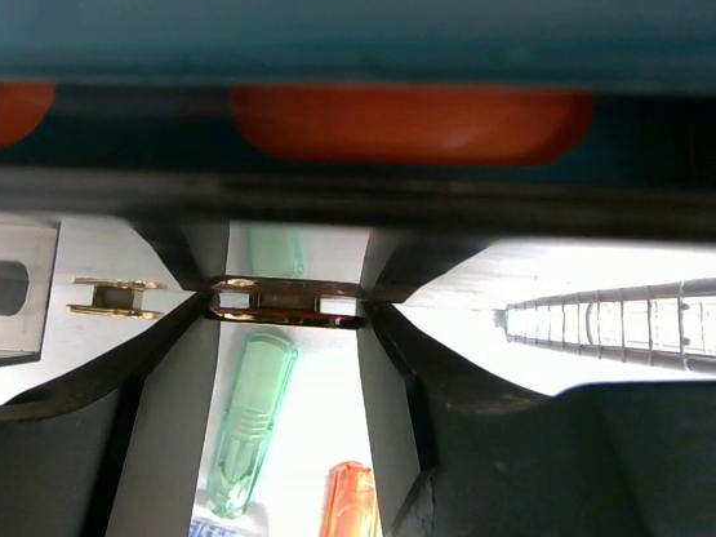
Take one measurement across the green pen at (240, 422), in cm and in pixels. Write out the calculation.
Actual size: about 2.5 cm
Endpoints: (222, 417), (273, 431)
Size in the image = sqrt((273 - 222)^2 + (431 - 417)^2) = 53 px
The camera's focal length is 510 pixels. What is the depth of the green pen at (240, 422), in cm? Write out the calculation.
Distance from the camera = focal length * actual size / size in the image = 510 * 2.5 / 53 = 24.1 cm
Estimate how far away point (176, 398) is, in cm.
9.8
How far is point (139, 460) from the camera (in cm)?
7.7
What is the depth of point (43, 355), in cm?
25.7
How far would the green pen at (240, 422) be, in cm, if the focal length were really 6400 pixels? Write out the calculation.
Distance from the camera = focal length * actual size / size in the image = 6400 * 2.5 / 53 = 301.9 cm
